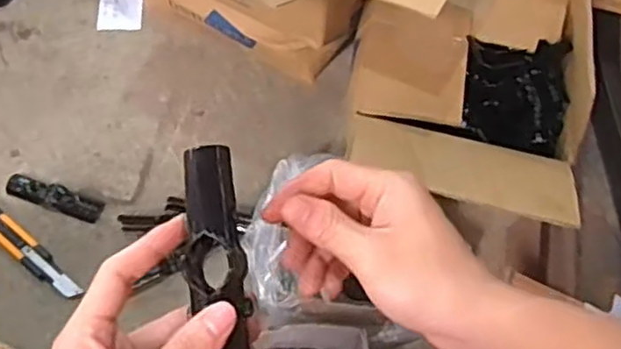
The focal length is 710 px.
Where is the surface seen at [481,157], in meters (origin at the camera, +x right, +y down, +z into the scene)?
(0.202, -0.020, 0.823)

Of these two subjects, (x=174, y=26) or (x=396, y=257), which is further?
(x=174, y=26)

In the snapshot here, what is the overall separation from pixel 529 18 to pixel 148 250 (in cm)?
74.6

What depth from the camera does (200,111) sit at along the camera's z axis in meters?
1.035

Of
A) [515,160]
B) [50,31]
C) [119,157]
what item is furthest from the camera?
[50,31]

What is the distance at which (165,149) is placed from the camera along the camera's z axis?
0.995 metres

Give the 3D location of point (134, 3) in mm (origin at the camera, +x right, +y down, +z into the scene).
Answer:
(-279, -272, 1118)

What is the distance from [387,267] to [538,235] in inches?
24.03

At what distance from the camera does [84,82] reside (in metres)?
1.047

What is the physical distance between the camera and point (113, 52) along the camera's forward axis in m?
1.073

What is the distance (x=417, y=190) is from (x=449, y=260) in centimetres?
4.3

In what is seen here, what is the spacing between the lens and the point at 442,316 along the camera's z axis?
37.8 cm

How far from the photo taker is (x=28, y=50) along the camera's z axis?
1.075 metres

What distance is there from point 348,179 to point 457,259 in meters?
0.077

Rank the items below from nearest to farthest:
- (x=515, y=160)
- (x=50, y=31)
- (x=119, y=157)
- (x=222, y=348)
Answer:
(x=222, y=348)
(x=515, y=160)
(x=119, y=157)
(x=50, y=31)

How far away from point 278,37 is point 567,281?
49.7 cm

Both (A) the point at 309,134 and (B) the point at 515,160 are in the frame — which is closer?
(B) the point at 515,160

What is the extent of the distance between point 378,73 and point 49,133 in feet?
1.547

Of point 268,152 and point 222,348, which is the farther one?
point 268,152

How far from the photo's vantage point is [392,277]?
38.0cm

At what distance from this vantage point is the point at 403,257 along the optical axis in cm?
37.7

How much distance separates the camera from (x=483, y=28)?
96.2 centimetres

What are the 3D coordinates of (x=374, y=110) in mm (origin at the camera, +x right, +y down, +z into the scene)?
(80, -80, 876)
